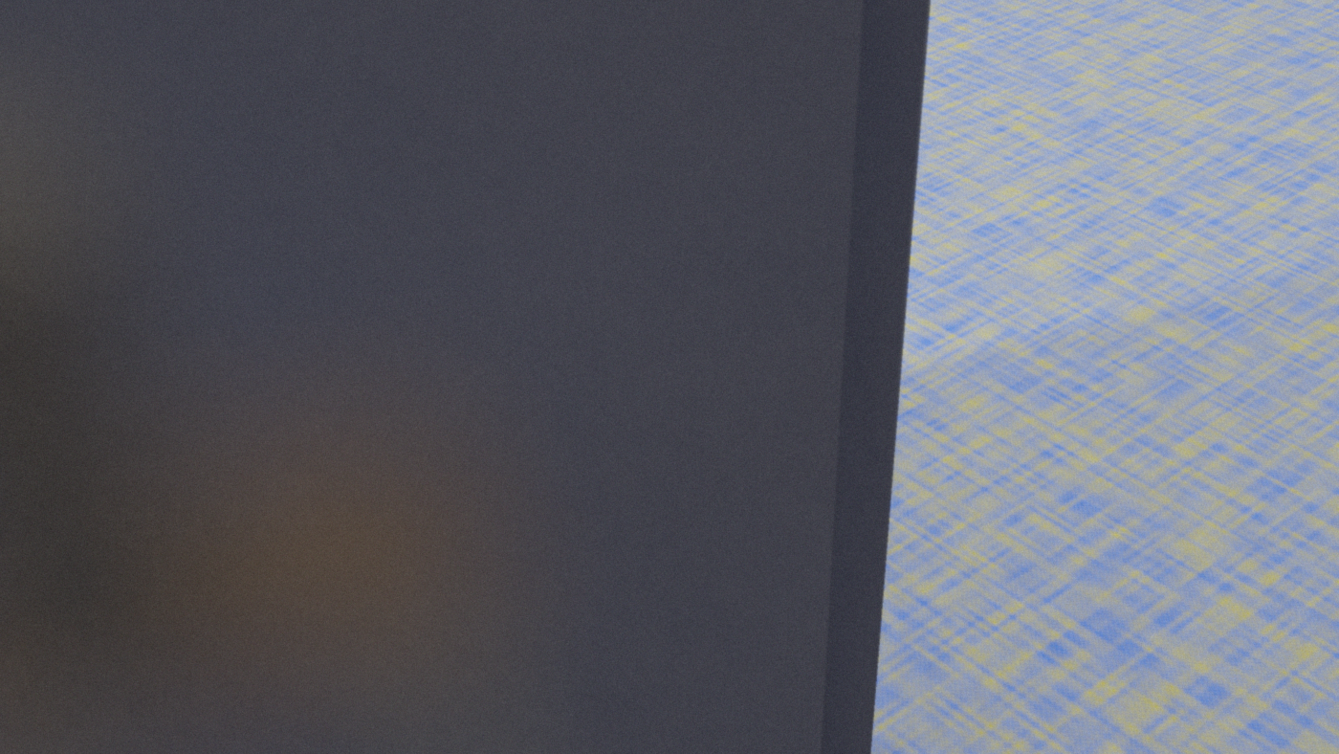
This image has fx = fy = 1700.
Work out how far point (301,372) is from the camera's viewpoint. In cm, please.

Approx. 18.4 centimetres

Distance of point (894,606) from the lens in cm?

Approx. 70.7 centimetres

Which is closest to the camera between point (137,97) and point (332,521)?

Point (137,97)

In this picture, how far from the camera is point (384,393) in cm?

Approx. 18.4 centimetres

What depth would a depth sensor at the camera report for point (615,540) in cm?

Approx. 19.4 centimetres

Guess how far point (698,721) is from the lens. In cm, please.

Approx. 20.9 centimetres

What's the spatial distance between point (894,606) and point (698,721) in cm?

Approx. 50.9 centimetres

